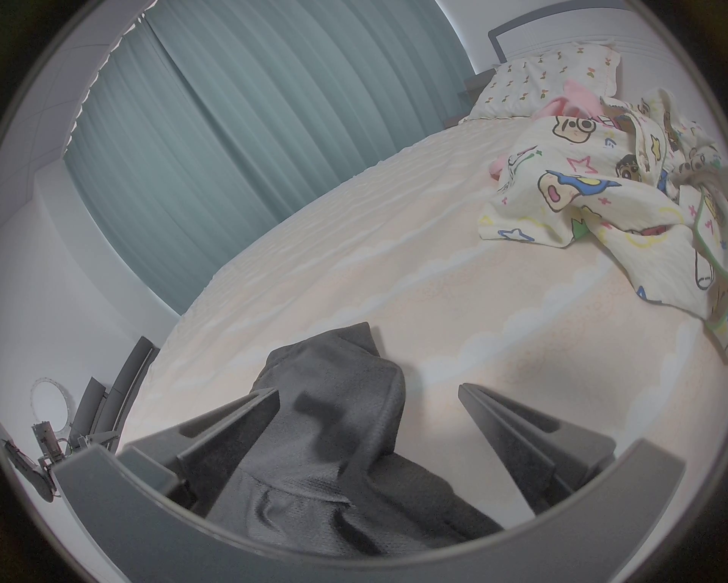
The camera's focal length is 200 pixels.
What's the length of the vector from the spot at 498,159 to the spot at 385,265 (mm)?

207 mm

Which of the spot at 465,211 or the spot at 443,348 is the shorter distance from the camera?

the spot at 443,348

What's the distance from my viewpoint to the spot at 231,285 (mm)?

528 mm

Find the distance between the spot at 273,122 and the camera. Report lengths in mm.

876 mm

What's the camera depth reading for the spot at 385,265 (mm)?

190 mm

